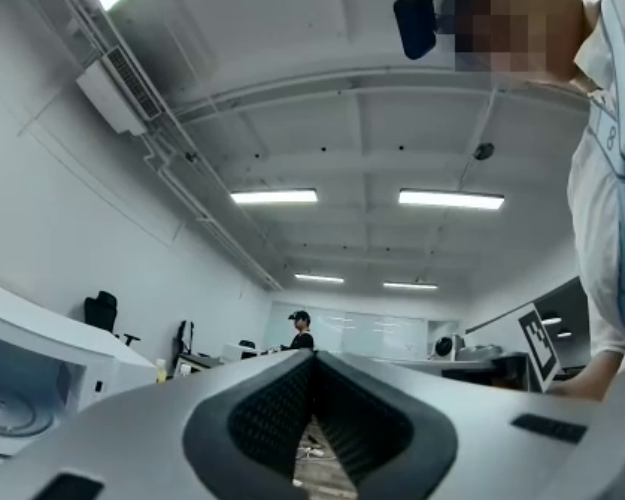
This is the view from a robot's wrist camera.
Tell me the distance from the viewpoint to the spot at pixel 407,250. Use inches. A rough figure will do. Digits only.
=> 199
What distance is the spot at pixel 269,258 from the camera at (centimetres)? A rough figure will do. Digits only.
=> 600
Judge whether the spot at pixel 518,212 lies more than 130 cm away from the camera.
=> yes
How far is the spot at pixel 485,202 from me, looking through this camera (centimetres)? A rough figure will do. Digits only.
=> 205
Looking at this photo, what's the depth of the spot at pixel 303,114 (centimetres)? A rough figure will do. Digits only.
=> 249
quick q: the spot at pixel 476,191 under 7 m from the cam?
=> yes
